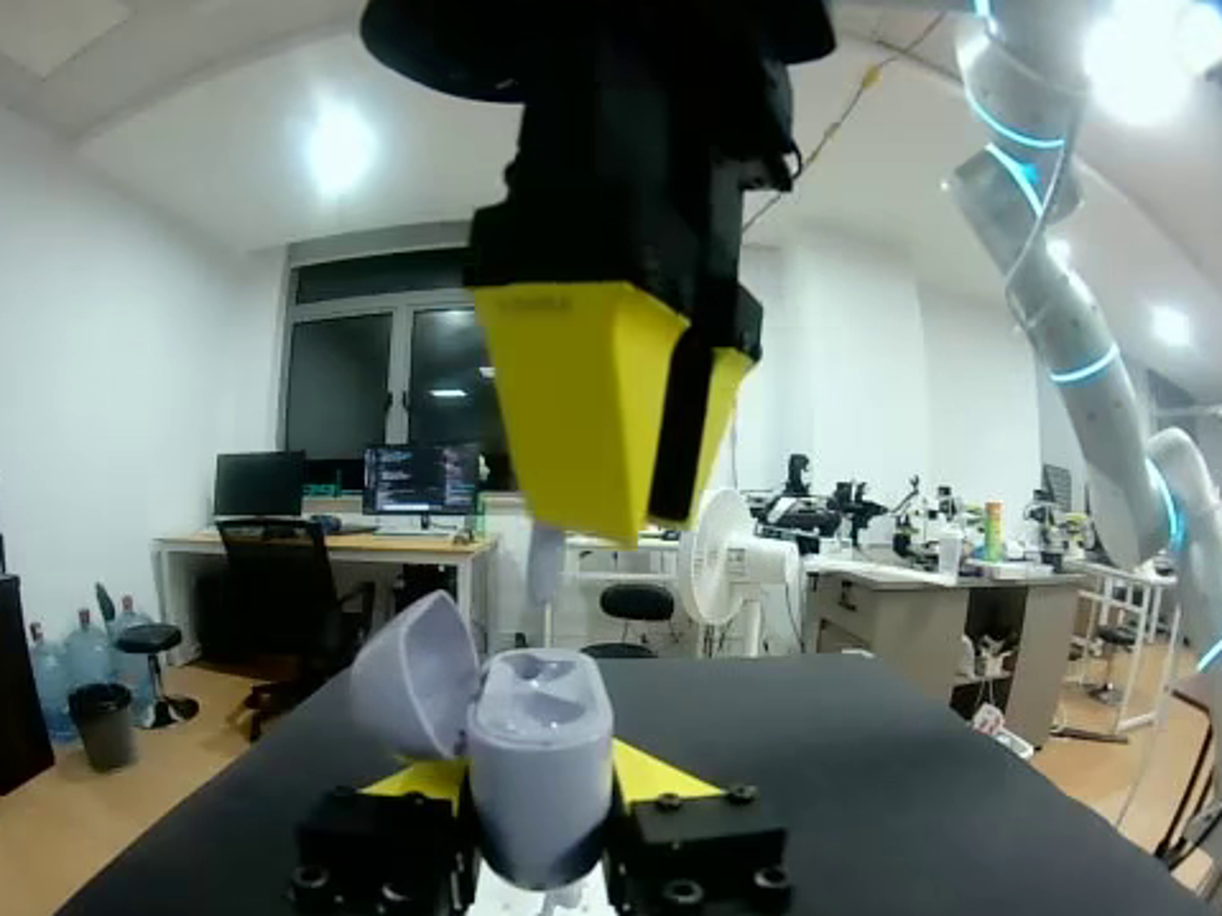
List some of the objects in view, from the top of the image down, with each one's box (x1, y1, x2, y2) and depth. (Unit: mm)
computer monitor: [362, 444, 480, 515], 2514 mm
computer monitor: [214, 452, 306, 521], 2563 mm
white electric fan: [676, 490, 799, 658], 1187 mm
black office chair: [217, 518, 375, 742], 1768 mm
black office chair: [582, 582, 676, 658], 2052 mm
black stool: [115, 623, 199, 730], 1719 mm
black trash bin: [69, 684, 138, 773], 1311 mm

